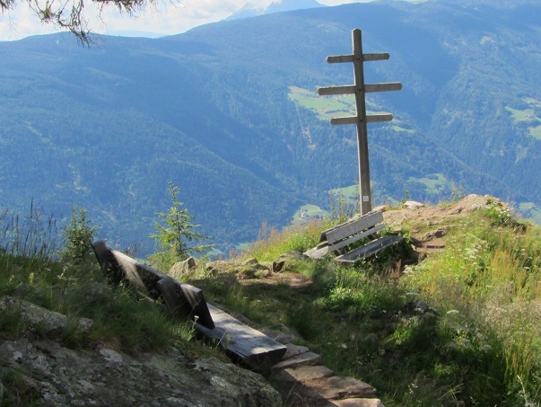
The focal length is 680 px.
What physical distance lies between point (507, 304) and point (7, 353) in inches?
241

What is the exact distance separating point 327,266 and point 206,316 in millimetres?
4678

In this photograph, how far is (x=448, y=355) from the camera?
7.00 m

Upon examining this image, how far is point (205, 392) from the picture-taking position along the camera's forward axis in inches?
173

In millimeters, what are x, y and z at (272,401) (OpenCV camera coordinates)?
(14, 1366, 4778)

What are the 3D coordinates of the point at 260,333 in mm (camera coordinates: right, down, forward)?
(-85, 1149, 6083)

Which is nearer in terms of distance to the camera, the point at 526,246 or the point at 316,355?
the point at 316,355

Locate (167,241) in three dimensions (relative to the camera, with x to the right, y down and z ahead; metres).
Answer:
(-2.33, 0.85, 15.54)

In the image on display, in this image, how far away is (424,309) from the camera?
801cm

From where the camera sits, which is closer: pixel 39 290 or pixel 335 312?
pixel 39 290

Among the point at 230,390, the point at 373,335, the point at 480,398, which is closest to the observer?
the point at 230,390

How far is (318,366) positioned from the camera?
6.33 meters

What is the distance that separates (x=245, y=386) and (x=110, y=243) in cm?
392

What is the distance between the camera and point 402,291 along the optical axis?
29.0 ft

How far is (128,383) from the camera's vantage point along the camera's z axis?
13.6ft

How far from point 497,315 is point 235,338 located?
3.22m

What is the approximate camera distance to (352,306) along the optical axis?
840cm

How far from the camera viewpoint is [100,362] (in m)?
4.26

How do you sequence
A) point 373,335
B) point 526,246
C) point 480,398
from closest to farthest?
1. point 480,398
2. point 373,335
3. point 526,246

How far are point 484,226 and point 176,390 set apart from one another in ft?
31.8

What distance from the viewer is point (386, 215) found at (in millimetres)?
15746

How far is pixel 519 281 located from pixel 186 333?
20.6 feet

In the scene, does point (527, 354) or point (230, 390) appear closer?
point (230, 390)
